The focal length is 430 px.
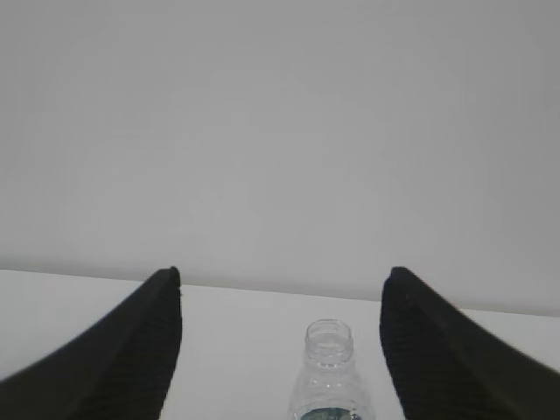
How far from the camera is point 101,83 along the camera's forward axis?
537 mm

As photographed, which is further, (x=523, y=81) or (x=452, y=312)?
(x=523, y=81)

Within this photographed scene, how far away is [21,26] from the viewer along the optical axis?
0.527 meters

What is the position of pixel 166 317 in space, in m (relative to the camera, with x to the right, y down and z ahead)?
(-0.028, 0.030, 0.105)

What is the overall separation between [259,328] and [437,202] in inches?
10.54

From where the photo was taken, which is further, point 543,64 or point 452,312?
point 543,64

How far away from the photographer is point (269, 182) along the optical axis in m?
0.552

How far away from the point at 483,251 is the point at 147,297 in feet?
1.691

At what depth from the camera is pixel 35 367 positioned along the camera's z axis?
2.90 inches

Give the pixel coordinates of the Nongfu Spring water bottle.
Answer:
(328, 372)

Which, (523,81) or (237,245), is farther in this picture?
(237,245)

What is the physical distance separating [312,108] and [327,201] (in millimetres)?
124

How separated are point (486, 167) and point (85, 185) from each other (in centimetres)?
52.4

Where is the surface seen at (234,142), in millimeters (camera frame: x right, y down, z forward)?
(-60, -65, 535)

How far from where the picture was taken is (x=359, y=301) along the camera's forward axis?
577 millimetres

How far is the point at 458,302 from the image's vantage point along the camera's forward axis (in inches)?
22.38

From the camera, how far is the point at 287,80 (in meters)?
0.481

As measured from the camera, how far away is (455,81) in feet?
1.447
